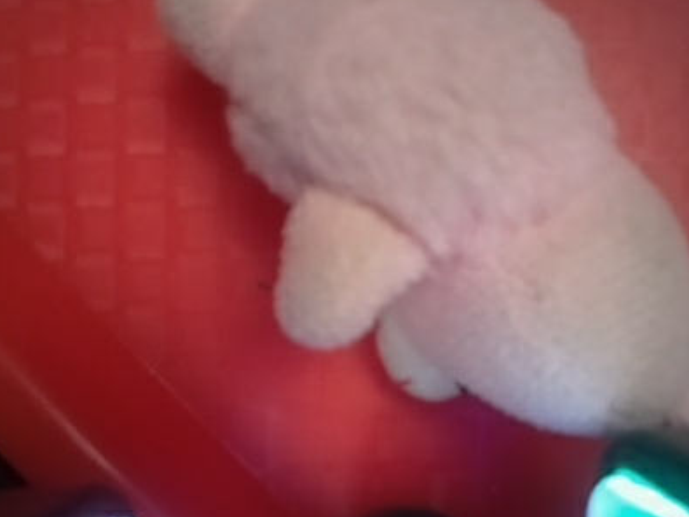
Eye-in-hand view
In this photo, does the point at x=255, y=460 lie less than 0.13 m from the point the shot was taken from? Yes.
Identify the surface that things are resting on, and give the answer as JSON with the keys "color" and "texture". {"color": "red", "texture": "raised grid of small squares"}
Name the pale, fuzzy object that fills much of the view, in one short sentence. It is a soft plush toy.
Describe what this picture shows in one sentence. A blurry close-up shows a pale pinkish plush toy lying on a red textured surface, with a glowing teal-green item at the lower right corner.
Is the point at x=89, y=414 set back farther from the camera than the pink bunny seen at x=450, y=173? Yes.
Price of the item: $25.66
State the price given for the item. $25.66
